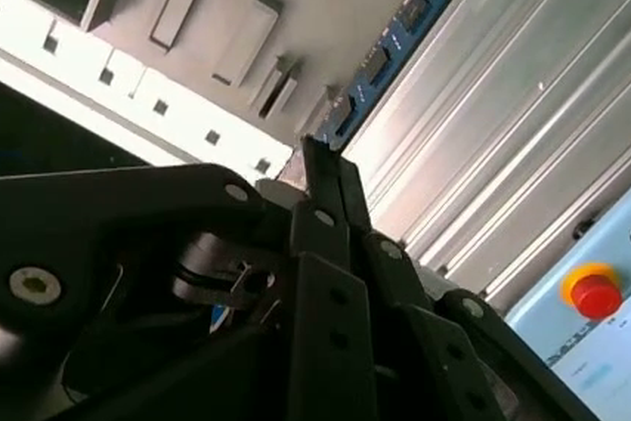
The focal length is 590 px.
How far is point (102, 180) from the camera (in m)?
0.099
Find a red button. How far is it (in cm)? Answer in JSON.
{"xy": [596, 294], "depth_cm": 37.5}
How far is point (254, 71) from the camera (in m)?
0.368
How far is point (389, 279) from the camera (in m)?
0.118
